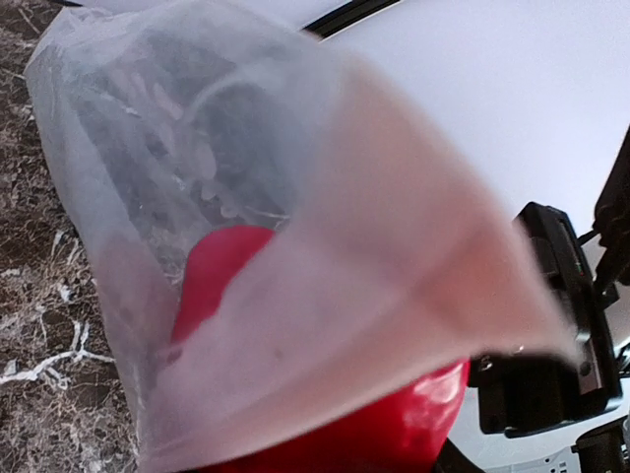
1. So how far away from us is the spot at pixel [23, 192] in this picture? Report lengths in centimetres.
About 20.0 cm.
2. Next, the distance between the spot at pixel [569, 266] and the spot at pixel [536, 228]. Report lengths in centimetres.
About 2.4 cm.
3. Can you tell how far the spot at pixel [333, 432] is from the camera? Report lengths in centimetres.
About 5.7 cm.
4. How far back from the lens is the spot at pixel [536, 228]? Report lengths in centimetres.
About 12.6 cm.
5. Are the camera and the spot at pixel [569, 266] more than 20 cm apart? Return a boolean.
False
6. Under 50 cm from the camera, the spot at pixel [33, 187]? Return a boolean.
True
